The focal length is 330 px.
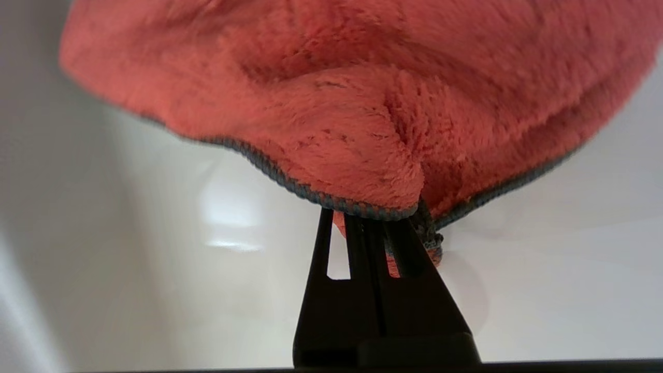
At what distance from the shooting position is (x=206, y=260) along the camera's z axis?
7.66 inches

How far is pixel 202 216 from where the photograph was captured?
183 millimetres

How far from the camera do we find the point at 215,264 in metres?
0.193

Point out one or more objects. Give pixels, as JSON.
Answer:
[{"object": "towel", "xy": [362, 103]}]

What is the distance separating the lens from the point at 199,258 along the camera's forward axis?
0.195m

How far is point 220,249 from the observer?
0.621 feet

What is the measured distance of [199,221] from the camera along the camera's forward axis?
185mm
